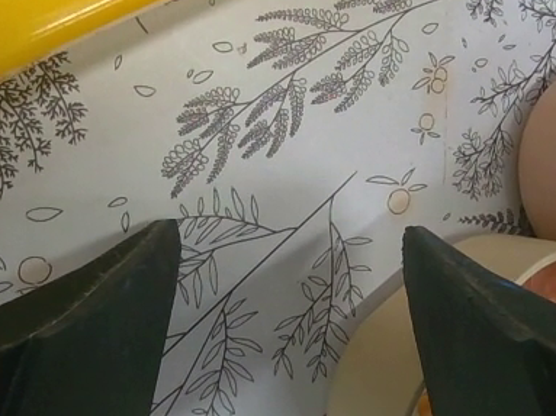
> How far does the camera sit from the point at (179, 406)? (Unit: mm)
The point at (179, 406) sits about 160mm away.
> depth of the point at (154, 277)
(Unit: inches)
The depth is 5.1in.
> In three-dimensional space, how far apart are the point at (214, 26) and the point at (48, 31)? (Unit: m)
Roughly 0.077m.
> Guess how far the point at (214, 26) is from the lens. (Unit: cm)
15.3cm from the camera.
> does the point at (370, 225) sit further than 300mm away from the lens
no
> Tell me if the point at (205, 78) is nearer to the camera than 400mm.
yes
